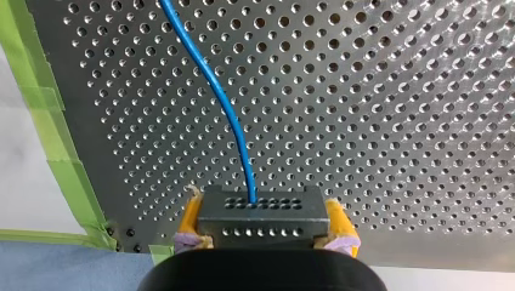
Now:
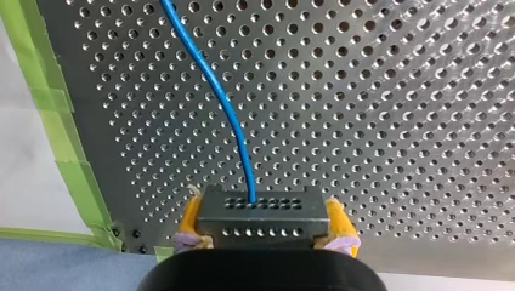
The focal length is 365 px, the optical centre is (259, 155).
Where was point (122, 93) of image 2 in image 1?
[113, 90]
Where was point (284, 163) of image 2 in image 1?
[278, 158]
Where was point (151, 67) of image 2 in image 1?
[142, 62]
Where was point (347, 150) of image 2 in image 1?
[341, 144]
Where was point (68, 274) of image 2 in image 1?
[63, 275]
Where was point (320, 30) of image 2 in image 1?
[311, 23]
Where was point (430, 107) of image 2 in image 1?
[422, 98]
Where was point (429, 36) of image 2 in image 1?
[420, 27]
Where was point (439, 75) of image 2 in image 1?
[430, 67]
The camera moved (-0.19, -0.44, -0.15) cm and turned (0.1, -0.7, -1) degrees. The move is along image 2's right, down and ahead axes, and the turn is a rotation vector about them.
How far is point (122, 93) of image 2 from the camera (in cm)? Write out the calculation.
Same point in image 1: (113, 90)
Lens distortion: small
With the camera's turn undone = (113, 90) rotated by (-0.1, 0.7, 1) degrees = (119, 88)
Disparity in y = 88 − 93 = -5 px, too small to triangulate
Depth ≈ 36.0 cm
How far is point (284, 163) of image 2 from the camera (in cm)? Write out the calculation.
Same point in image 1: (278, 158)
Lens distortion: small
With the camera's turn undone = (278, 158) rotated by (-0.1, 0.7, 1) degrees = (282, 159)
Disparity in y = 159 − 163 = -4 px, too small to triangulate
Depth ≈ 37.8 cm
